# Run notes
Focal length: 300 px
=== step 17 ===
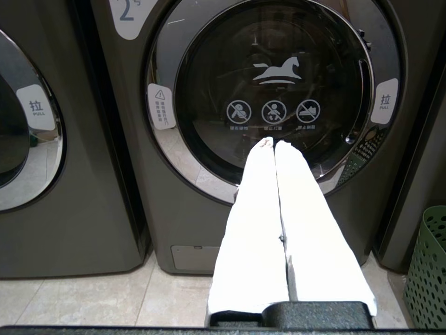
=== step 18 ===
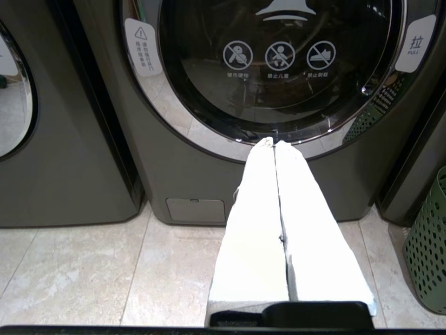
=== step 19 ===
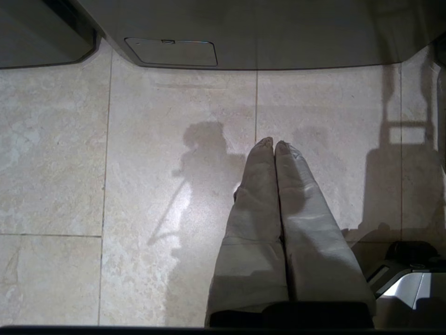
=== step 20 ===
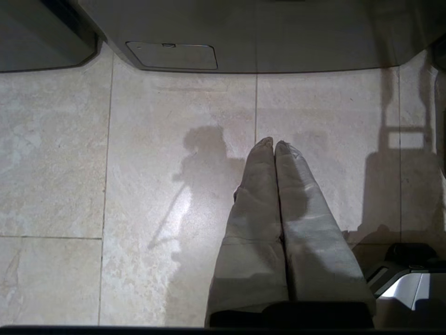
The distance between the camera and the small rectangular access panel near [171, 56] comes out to 61.2 centimeters.
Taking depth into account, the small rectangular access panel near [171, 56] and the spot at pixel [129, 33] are 9.7 centimeters apart.
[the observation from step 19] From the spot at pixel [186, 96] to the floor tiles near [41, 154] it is 34.7 centimeters.
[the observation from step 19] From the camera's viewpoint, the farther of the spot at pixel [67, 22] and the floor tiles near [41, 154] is the floor tiles near [41, 154].
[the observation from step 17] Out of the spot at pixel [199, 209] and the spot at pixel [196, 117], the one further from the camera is the spot at pixel [199, 209].
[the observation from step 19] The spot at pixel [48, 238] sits 70.8 centimeters from the camera.
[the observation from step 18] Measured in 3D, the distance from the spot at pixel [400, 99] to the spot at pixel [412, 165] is 23.4 centimeters.
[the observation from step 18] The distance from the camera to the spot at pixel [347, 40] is 51.4 centimeters.
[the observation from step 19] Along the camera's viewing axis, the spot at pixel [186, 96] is 69.9 centimeters out.
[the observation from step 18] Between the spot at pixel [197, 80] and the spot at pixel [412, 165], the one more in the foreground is the spot at pixel [197, 80].
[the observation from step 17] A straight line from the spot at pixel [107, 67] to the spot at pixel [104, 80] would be 3.0 centimeters long.
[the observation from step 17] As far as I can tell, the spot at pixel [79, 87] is 65.5 centimeters from the camera.
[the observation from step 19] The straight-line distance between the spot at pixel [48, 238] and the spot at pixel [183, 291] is 32.5 centimeters.
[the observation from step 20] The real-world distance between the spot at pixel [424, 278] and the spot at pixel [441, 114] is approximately 43.4 centimeters.
